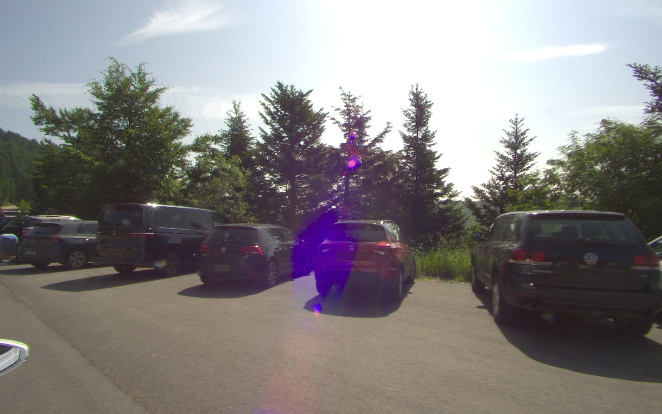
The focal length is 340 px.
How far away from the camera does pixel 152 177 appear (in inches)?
727

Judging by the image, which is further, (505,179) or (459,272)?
(505,179)

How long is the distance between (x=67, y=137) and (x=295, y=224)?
18600 millimetres

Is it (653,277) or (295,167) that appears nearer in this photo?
(653,277)

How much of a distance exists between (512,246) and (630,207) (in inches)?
281

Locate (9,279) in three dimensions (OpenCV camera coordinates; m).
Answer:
(-7.75, 1.69, 8.25)

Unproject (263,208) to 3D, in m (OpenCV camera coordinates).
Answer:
(-3.15, 0.08, 15.95)

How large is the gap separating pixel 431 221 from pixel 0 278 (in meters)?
15.8

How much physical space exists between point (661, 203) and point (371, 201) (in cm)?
1091

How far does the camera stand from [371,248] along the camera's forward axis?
625 centimetres

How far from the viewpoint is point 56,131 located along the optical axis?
24.7 metres

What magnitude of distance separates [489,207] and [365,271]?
13.9 meters

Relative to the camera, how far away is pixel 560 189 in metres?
12.3

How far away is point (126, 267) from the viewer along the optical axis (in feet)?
32.1

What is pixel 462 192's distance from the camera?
1830cm

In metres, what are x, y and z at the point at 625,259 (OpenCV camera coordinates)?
(3.59, 0.61, 4.15)

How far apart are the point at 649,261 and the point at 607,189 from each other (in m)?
6.30

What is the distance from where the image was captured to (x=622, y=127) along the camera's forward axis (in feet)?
32.3

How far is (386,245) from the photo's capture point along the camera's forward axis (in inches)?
247

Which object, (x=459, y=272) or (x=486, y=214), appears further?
(x=486, y=214)

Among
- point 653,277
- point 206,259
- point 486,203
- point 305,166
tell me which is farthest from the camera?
point 486,203

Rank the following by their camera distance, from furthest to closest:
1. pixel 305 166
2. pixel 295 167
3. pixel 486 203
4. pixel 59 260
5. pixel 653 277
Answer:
1. pixel 486 203
2. pixel 305 166
3. pixel 295 167
4. pixel 59 260
5. pixel 653 277

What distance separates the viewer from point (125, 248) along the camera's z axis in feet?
28.0
